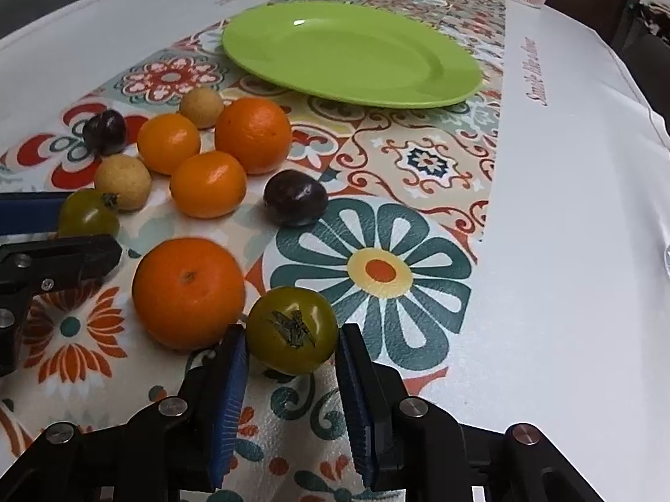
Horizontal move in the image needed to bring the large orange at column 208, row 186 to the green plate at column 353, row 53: right.
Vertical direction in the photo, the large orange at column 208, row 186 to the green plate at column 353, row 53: up.
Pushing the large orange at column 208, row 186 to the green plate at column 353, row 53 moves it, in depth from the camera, farther
